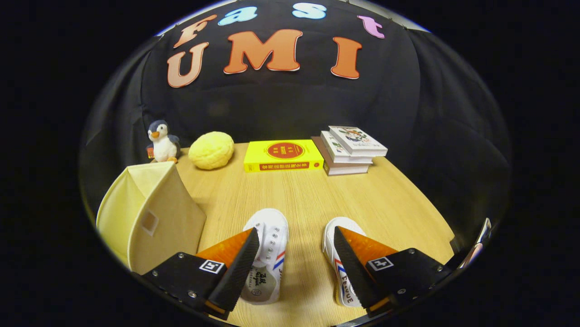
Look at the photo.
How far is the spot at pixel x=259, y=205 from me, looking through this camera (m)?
It's 0.35 meters away.
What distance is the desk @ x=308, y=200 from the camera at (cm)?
Approximately 37 centimeters.
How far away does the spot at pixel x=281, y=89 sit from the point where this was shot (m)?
I'd say 0.60 meters.
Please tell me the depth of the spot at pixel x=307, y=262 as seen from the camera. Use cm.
Around 22 centimeters.
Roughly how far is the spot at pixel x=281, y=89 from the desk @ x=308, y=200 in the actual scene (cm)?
Looks like 58 centimeters.
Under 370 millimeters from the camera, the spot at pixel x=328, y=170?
no
